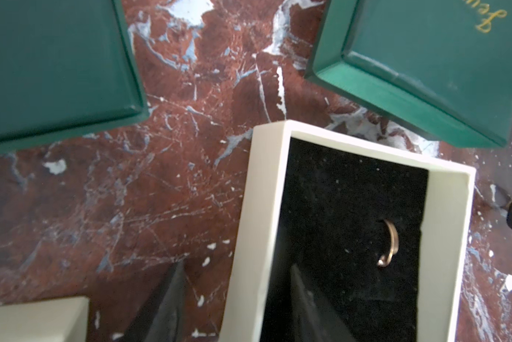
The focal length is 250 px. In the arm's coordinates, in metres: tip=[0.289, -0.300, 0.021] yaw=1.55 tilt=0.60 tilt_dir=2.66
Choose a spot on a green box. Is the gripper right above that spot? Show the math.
Green box: at (421, 44)
Spot straight below the gripper: (239, 278)
Gap right in the image ≈ 0.059 m
Gap up in the image ≈ 0.081 m
Image right, in the arm's axes = (cos(yaw), sin(yaw)) = (cos(1.55), sin(1.55)) = (0.021, 1.000)
Image up, in the arm's axes = (-sin(yaw), cos(yaw)) = (-1.000, 0.021)
Move = gap right * image right + gap up * image up = 0.059 * (0.021, 1.000) + 0.081 * (-1.000, 0.021) = (-0.080, 0.061) m
Target = tip + move = (0.289, -0.300) + (-0.080, 0.061) = (0.209, -0.239) m
Length of the move = sqrt((-0.080)^2 + 0.061^2) = 0.101 m
Lined up (within 0.02 m)? 0.101 >= 0.02, so no
